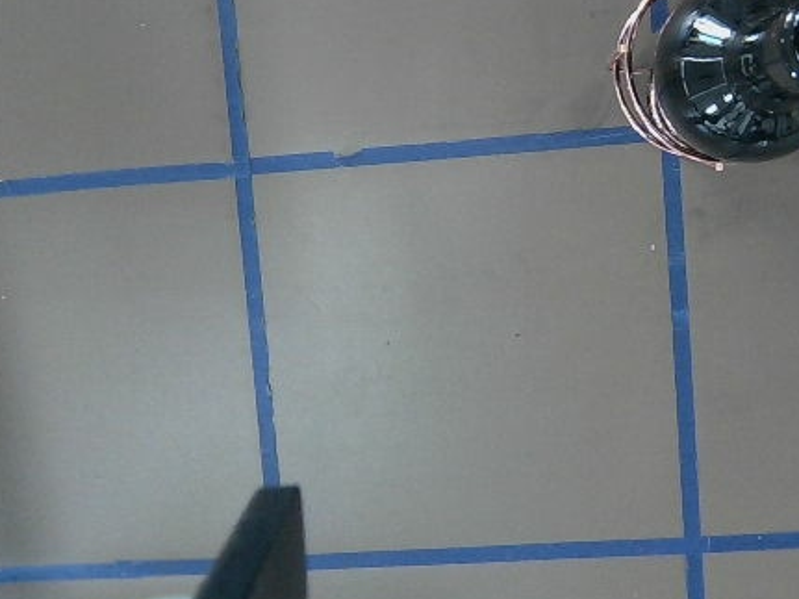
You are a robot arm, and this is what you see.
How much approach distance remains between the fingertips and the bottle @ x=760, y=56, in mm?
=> 117 mm.
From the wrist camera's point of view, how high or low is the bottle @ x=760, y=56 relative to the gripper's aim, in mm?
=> Up by 88 mm.
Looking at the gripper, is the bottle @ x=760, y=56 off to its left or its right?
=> Right.
